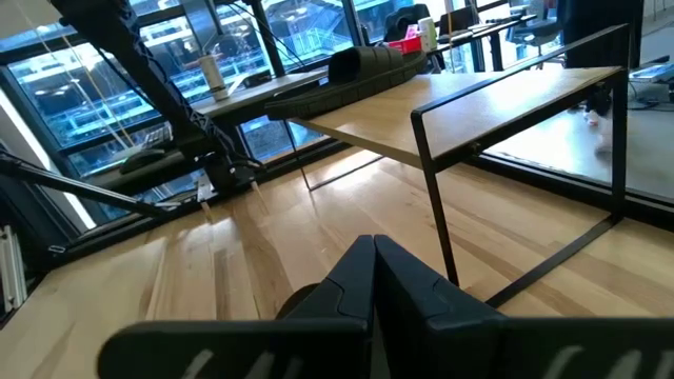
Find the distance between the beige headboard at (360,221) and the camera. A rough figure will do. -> The camera can't see the beige headboard from here.
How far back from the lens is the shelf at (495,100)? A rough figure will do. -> 27 cm.
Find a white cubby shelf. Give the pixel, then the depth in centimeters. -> I don't see a white cubby shelf.
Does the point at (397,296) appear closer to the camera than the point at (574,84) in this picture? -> Yes.
